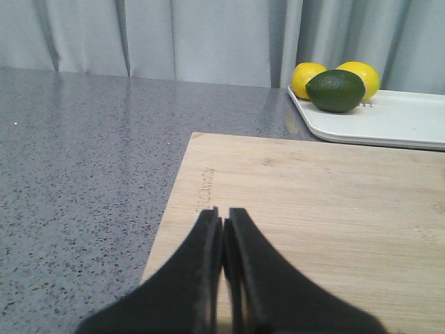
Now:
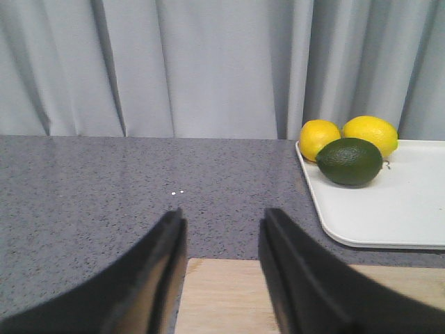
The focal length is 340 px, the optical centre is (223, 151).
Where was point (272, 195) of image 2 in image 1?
[265, 115]
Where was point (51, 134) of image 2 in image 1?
[60, 70]
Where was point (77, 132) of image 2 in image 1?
[84, 69]
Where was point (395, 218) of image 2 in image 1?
[374, 131]
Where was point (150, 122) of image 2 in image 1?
[154, 63]
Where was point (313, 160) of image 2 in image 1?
[304, 96]
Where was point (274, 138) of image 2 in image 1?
[269, 86]
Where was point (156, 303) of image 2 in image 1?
on the gripper
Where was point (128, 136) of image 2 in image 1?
[132, 76]
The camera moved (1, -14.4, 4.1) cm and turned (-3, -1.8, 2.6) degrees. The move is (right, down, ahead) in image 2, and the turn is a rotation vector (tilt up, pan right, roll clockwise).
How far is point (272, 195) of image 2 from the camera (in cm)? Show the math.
Same point in image 1: (265, 115)
Lens distortion: small
Without the rotation = (265, 115) rotated by (3, 1.8, -2.6) degrees = (274, 95)
Parallax in y = 95 - 195 = -100 px
Pixels from centre = 95 - 151 = -56 px
Depth = (focal length · move down - pixels from centre · move ahead) / parallax = (340 · (-14.4) - (-56) · 4.1) / (-100) = (-4896 - (-229.6)) / (-100) = -4666.4 / (-100) = 46.7 cm
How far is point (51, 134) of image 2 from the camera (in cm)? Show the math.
Same point in image 1: (60, 70)
Lens distortion: small
Without the rotation = (60, 70) rotated by (3, 1.8, -2.6) degrees = (67, 60)
Parallax in y = 60 - 134 = -74 px
Pixels from centre = 60 - 151 = -91 px
Depth = (focal length · move down - pixels from centre · move ahead) / parallax = (340 · (-14.4) - (-91) · 4.1) / (-74) = (-4896 - (-373.1)) / (-74) = -4522.9 / (-74) = 61.1 cm
